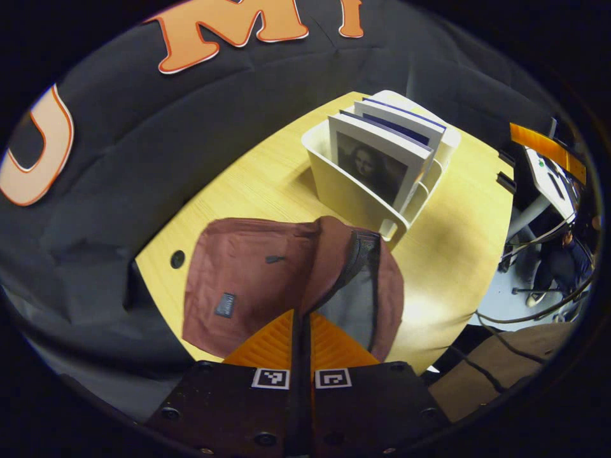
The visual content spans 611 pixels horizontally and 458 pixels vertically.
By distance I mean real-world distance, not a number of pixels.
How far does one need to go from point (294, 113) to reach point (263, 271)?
551mm

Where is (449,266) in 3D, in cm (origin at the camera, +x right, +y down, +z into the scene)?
(30.5, 8.8, 34.6)

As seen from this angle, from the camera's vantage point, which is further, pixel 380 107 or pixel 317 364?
pixel 380 107

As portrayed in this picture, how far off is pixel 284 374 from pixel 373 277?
0.31 m

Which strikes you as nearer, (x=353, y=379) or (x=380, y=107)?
(x=353, y=379)

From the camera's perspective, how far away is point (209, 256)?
0.36m

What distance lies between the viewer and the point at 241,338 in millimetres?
290

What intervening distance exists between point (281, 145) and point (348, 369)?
1.951 ft

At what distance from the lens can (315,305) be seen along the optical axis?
0.475 ft

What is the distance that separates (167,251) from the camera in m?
0.43

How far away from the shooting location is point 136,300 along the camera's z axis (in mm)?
393

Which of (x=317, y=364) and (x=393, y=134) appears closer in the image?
(x=317, y=364)

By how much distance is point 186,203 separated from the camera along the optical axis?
48.7 cm

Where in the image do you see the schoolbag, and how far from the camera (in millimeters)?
(263,280), 347 millimeters

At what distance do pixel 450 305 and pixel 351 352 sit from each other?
0.37 metres

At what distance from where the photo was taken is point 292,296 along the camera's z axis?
0.33m

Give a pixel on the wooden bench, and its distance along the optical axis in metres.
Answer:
[263,184], 0.488 metres

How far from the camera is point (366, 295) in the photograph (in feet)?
1.08

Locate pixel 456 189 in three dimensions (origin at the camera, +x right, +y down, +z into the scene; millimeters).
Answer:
(399, -121, 422)

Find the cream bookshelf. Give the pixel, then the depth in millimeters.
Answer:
(352, 194), 320 millimeters
